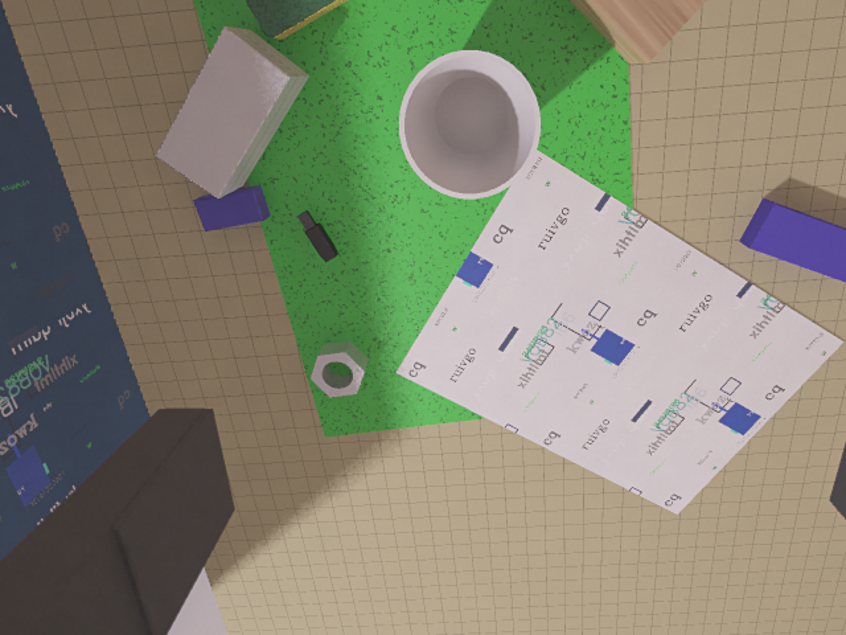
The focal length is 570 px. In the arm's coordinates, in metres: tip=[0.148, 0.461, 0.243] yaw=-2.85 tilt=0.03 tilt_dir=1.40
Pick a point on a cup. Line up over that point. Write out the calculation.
Cup: at (469, 125)
Going straight down, the gripper lands at: (487, 153)
Offset right in the image: about -0.012 m
Offset up in the image: about 0.018 m
Image right, in the arm's axes = (cos(yaw), sin(yaw)) = (cos(-2.85), sin(-2.85)) = (-0.958, -0.287)
Image up, in the arm's axes = (-sin(yaw), cos(yaw)) = (0.287, -0.958)
Move = offset right * image right + offset up * image up = -0.012 * (-0.958, -0.287) + 0.018 * (0.287, -0.958) = (0.017, -0.014) m
Goal = tip + move = (0.148, 0.461) + (0.017, -0.014) = (0.165, 0.447) m
Length of the move = sqrt(0.017^2 + (-0.014)^2) = 0.022 m
Lined up before the move (within 0.02 m)? 0.022 >= 0.02, so no
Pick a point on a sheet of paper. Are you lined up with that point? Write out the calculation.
Sheet of paper: at (611, 340)
Going straight down, the gripper lands at: (487, 153)
Offset right in the image: about 0.099 m
Offset up in the image: about -0.150 m
Image right, in the arm's axes = (cos(yaw), sin(yaw)) = (cos(-2.85), sin(-2.85)) = (-0.958, -0.287)
Image up, in the arm's axes = (-sin(yaw), cos(yaw)) = (0.287, -0.958)
Move = offset right * image right + offset up * image up = 0.099 * (-0.958, -0.287) + (-0.150) * (0.287, -0.958) = (-0.138, 0.115) m
Goal = tip + move = (0.148, 0.461) + (-0.138, 0.115) = (0.010, 0.576) m
Length of the move = sqrt((-0.138)^2 + 0.115^2) = 0.180 m
Lined up (within 0.02 m)? 0.180 >= 0.02, so no
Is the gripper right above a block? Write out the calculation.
Block: at (231, 111)
Going straight down, the gripper lands at: (487, 153)
Offset right in the image: about -0.159 m
Offset up in the image: about 0.032 m
Image right, in the arm's axes = (cos(yaw), sin(yaw)) = (cos(-2.85), sin(-2.85)) = (-0.958, -0.287)
Image up, in the arm's axes = (-sin(yaw), cos(yaw)) = (0.287, -0.958)
Move = offset right * image right + offset up * image up = -0.159 * (-0.958, -0.287) + 0.032 * (0.287, -0.958) = (0.162, 0.015) m
Goal = tip + move = (0.148, 0.461) + (0.162, 0.015) = (0.310, 0.476) m
Length of the move = sqrt(0.162^2 + 0.015^2) = 0.163 m
Lined up (within 0.02 m)? 0.163 >= 0.02, so no
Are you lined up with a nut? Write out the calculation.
Nut: at (335, 380)
Going straight down, the gripper lands at: (487, 153)
Offset right in the image: about -0.126 m
Offset up in the image: about -0.179 m
Image right, in the arm's axes = (cos(yaw), sin(yaw)) = (cos(-2.85), sin(-2.85)) = (-0.958, -0.287)
Image up, in the arm's axes = (-sin(yaw), cos(yaw)) = (0.287, -0.958)
Move = offset right * image right + offset up * image up = -0.126 * (-0.958, -0.287) + (-0.179) * (0.287, -0.958) = (0.069, 0.208) m
Goal = tip + move = (0.148, 0.461) + (0.069, 0.208) = (0.217, 0.669) m
Length of the move = sqrt(0.069^2 + 0.208^2) = 0.219 m
Lined up (within 0.02 m)? 0.219 >= 0.02, so no
